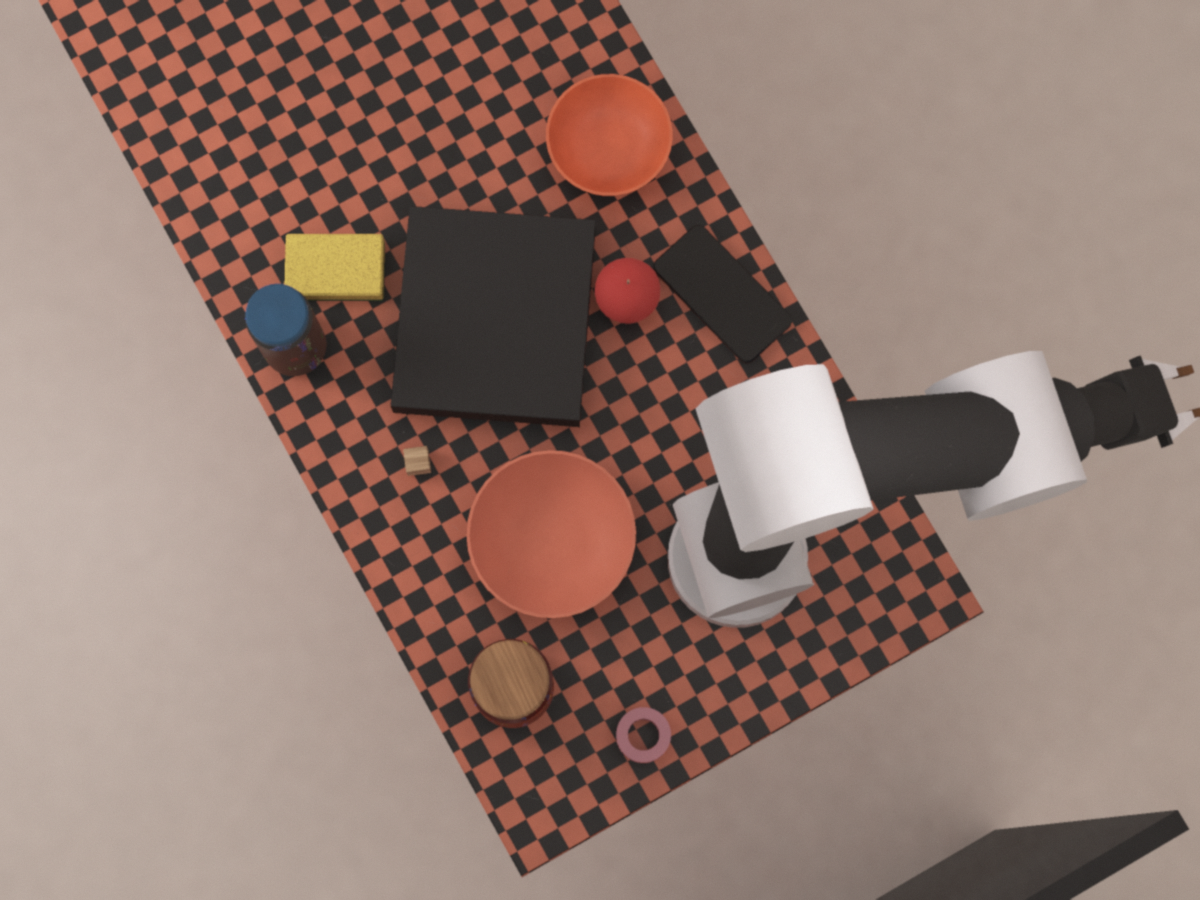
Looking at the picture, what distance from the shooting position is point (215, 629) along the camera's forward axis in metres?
3.104

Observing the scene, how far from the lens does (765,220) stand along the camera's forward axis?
320.6 centimetres

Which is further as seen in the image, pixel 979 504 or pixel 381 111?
pixel 381 111

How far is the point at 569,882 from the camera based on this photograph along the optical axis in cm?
304.5

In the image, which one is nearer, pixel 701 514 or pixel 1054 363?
pixel 701 514

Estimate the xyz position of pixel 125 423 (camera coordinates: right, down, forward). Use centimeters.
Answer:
(-64.2, -3.6, 315.3)

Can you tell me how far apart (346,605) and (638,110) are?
3.102 ft

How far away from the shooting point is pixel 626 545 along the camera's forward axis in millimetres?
2352

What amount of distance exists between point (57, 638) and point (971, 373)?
5.167 ft

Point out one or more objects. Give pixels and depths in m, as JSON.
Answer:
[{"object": "phone", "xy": [722, 294], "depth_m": 2.425}, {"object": "cube", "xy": [417, 460], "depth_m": 2.377}]

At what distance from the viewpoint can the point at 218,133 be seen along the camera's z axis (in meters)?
2.463

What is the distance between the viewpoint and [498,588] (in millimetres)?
2344

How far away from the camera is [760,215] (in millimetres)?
3207

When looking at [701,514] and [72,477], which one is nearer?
[701,514]

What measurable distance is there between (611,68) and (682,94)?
2.537 feet

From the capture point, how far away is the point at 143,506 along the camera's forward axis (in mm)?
3133

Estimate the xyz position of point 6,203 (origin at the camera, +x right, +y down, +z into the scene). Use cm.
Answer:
(-81.7, -33.9, 320.8)

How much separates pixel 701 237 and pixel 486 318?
0.243m
